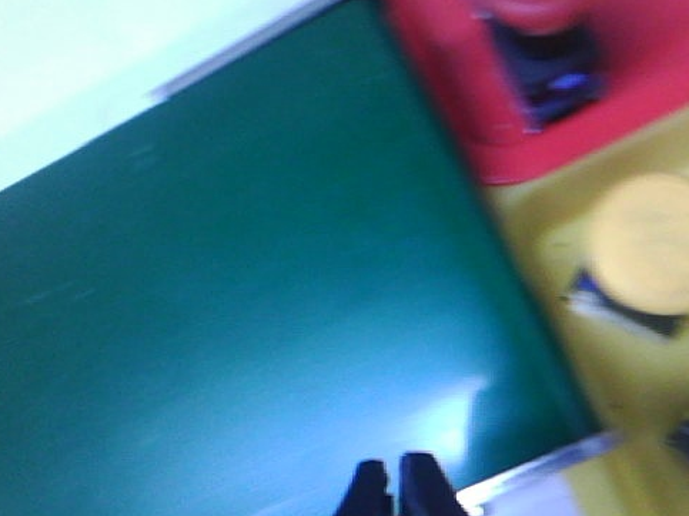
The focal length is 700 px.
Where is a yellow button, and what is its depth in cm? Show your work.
Pixel: (662, 243)
Opposite edges: (640, 309), (685, 176)
Span in the image = sqrt((685 - 640)^2 + (309 - 176)^2) = 140 px
Real span ≈ 3.7 cm
Distance = focal length * real span / span in the image = 700 * 3.7 / 140 = 18.5 cm
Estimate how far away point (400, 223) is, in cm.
20.9
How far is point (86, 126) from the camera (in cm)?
31.9
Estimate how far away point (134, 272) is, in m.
0.224
